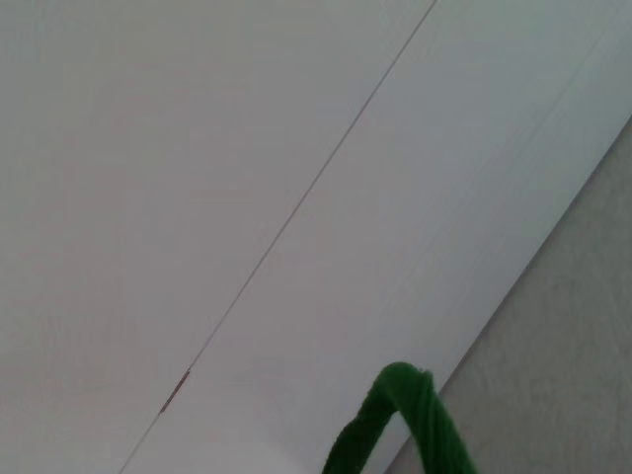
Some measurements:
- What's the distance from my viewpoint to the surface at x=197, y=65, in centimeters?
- 41 centimeters
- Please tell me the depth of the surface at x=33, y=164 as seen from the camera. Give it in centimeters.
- 37 centimeters
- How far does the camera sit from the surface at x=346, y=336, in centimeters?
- 74 centimeters
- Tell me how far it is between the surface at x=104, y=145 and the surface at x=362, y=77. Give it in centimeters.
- 23 centimeters
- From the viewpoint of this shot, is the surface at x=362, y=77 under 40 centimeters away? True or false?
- False
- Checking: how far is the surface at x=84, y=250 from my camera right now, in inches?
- 16 inches
